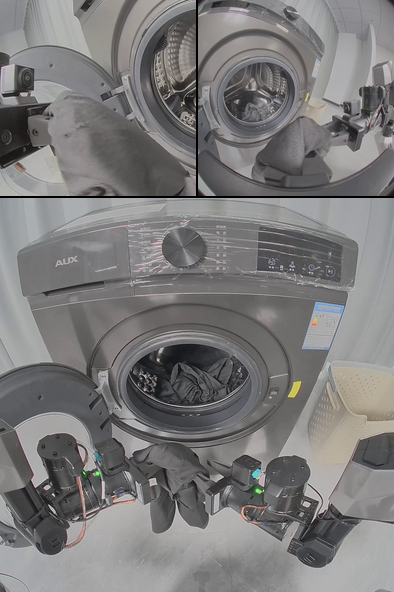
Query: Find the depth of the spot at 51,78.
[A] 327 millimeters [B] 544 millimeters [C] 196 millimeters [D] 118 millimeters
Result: A
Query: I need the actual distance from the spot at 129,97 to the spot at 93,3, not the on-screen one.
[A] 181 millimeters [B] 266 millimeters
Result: B
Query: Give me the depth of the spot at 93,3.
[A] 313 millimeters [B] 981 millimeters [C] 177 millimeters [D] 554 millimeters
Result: A
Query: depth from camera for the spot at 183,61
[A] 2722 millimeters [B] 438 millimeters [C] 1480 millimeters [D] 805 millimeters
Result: B
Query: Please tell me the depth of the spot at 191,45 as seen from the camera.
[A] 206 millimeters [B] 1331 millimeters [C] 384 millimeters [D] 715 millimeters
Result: C
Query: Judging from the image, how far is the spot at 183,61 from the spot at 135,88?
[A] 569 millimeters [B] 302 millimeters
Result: B
